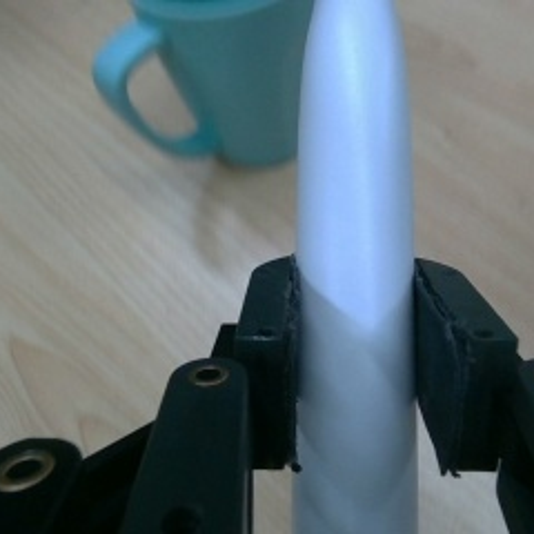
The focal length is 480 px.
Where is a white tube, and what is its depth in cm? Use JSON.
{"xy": [354, 481], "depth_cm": 9.0}
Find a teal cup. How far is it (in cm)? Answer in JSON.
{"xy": [228, 43], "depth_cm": 18.1}
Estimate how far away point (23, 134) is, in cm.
28.6
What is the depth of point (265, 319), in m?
0.081
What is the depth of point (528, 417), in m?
0.064
